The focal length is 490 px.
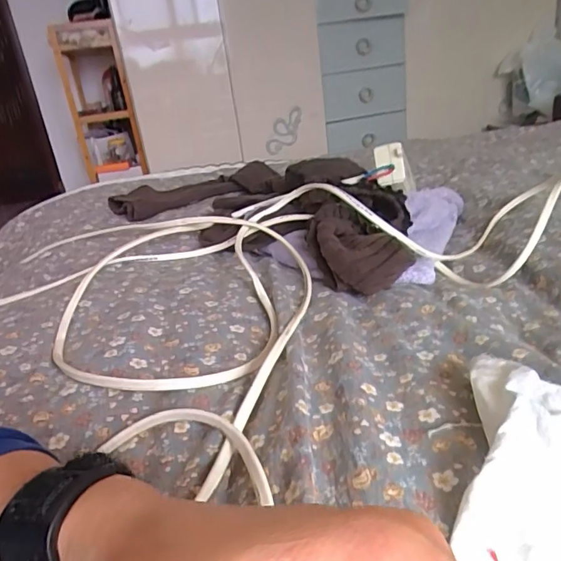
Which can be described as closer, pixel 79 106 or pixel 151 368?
pixel 151 368

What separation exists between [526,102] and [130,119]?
1.867 metres

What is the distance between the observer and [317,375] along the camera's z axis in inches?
13.72

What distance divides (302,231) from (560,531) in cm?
40.3

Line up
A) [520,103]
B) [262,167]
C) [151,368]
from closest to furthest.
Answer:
[151,368] < [262,167] < [520,103]

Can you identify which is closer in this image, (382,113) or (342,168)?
(342,168)

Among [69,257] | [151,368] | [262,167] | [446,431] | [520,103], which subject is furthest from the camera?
[520,103]

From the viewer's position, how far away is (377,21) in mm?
1947

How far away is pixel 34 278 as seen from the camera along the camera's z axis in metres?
0.569

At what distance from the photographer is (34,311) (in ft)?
1.552

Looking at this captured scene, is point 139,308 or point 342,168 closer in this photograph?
point 139,308

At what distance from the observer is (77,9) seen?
7.389ft

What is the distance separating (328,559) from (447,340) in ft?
0.982

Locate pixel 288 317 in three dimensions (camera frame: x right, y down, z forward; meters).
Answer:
(0.007, 0.032, 0.421)

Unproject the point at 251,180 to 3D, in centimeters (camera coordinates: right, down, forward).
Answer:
(-5.0, -17.3, 84.5)

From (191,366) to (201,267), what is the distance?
0.657 ft

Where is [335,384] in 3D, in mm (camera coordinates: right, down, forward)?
(37, 70, 328)

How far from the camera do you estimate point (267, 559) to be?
10.5 cm

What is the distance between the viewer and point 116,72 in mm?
2344

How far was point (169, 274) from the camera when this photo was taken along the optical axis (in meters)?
0.531

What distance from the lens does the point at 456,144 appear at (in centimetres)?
109.3

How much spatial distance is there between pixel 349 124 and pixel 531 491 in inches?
91.42

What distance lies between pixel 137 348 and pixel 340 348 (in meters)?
0.161
